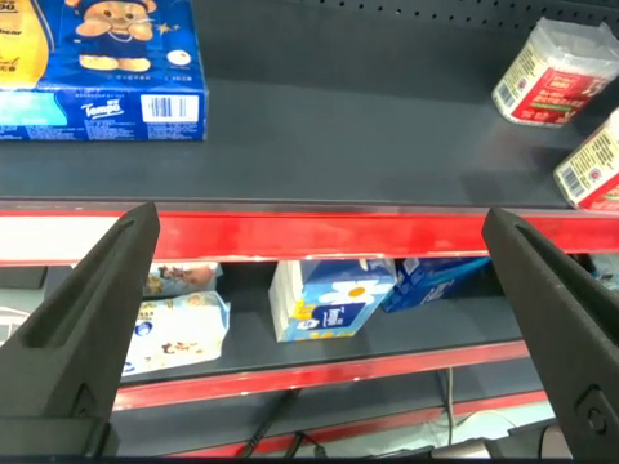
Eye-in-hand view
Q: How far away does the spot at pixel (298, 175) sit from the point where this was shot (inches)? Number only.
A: 13.0
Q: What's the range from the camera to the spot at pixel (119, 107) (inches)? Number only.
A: 11.0
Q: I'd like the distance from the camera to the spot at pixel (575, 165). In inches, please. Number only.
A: 15.7
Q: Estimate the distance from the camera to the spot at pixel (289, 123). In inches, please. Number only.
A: 14.3
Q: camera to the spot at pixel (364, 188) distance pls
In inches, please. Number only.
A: 13.4
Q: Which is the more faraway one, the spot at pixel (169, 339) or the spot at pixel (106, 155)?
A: spot at pixel (169, 339)
